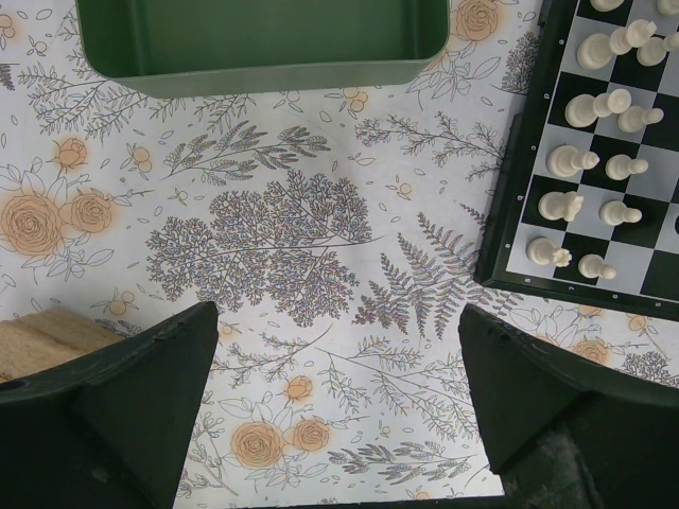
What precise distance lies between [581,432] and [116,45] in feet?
0.911

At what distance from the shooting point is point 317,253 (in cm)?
28.4

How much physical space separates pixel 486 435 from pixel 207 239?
0.218 m

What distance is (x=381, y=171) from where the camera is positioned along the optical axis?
275 millimetres

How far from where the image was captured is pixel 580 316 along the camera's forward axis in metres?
0.299

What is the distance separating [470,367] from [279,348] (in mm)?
185

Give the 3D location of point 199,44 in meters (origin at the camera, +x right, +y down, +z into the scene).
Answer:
(-0.088, -0.134, 0.256)

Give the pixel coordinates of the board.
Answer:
(527, 278)

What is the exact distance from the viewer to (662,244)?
273mm

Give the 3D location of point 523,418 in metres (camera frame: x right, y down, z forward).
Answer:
(0.043, 0.038, 0.096)

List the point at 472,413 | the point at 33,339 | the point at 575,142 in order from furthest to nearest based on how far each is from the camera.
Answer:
the point at 472,413 > the point at 575,142 > the point at 33,339

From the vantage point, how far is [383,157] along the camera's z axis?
0.274 m

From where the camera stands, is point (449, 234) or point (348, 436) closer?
point (449, 234)

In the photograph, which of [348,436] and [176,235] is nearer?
[176,235]

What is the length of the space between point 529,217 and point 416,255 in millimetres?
77

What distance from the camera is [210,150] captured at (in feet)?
0.884

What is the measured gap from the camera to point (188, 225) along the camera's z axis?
278mm

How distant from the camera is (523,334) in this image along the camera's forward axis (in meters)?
0.110
